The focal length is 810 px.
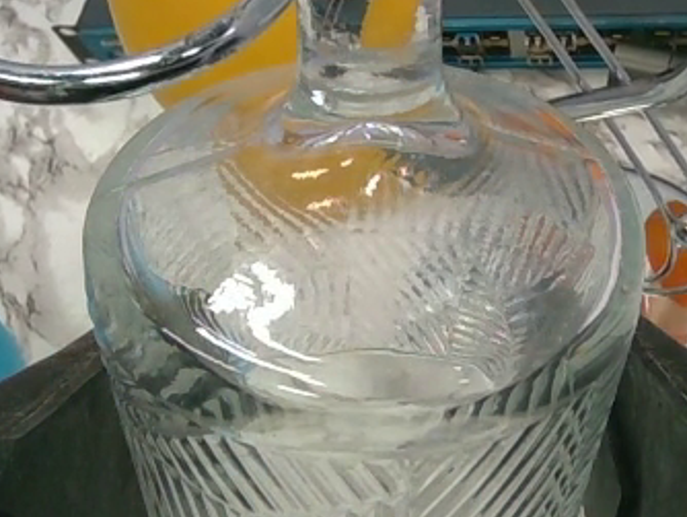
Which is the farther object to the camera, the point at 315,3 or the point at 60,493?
the point at 60,493

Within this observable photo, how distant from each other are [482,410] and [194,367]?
0.029 meters

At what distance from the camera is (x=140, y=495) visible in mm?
124

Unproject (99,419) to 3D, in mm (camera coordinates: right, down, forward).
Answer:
(-32, 21, 110)

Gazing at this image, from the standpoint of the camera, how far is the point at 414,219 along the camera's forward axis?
0.081 metres

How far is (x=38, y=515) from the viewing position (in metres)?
0.094

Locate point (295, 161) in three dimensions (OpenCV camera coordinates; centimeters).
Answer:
(-0.5, -1.0, 8.6)

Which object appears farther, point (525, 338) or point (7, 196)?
point (7, 196)

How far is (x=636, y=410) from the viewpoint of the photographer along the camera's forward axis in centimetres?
10.6

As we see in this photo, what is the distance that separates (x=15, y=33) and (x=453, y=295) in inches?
23.68

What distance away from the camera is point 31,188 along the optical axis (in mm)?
529

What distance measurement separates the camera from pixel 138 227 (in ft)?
0.293

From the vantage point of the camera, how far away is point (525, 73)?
46.4 cm

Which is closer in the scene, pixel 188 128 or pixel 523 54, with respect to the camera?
pixel 188 128

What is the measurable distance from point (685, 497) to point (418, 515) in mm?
30

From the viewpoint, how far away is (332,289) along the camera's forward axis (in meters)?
0.080

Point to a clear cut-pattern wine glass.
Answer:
[371, 382]

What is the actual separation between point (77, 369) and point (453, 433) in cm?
5.4
